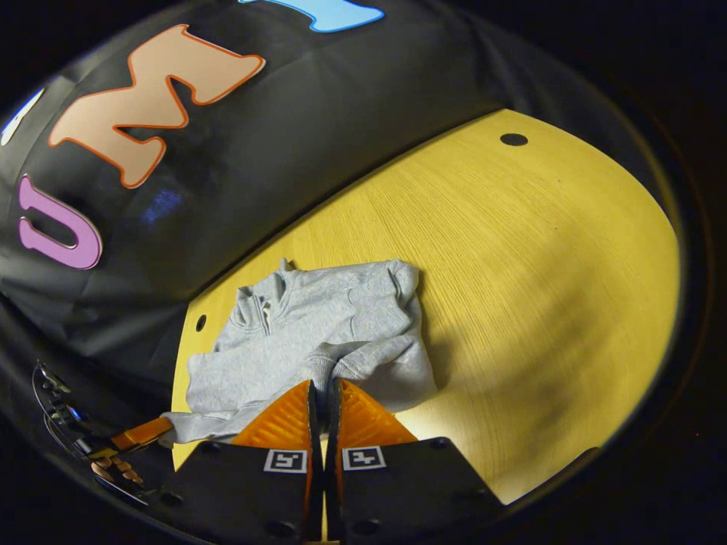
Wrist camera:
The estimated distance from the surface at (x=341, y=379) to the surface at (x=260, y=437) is 6.8 cm.
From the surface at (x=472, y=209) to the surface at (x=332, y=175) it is 26.5 cm.
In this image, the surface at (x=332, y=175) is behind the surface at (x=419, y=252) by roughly 11.1 cm.
